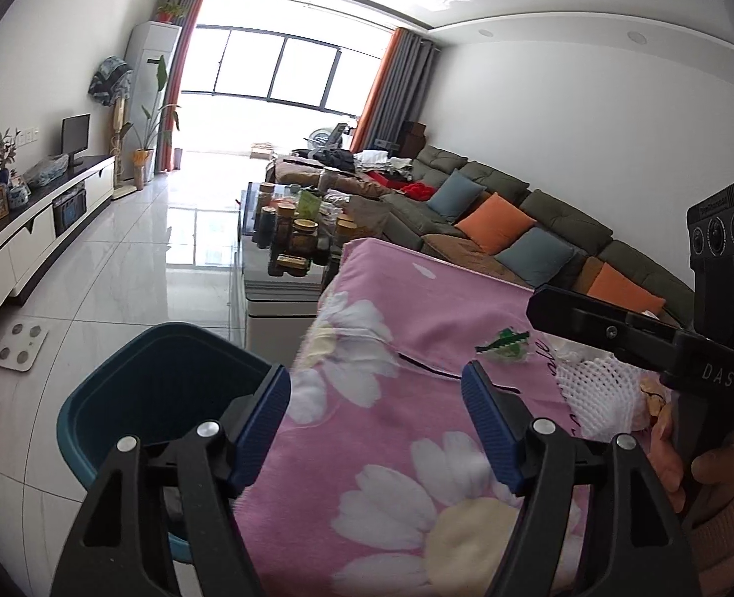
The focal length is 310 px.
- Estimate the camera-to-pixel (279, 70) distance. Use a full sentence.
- Pixel (279, 70) appears at a camera distance of 3.5 m.
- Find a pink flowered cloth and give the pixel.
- (412, 314)
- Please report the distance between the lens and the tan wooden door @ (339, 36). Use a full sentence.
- This image doesn't seem to have a tan wooden door in it.
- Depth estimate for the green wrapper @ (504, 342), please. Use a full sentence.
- The green wrapper @ (504, 342) is at a depth of 0.3 m.
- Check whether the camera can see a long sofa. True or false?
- True
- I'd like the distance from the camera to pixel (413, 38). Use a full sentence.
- Along the camera's viewing axis, pixel (413, 38) is 2.6 m out.
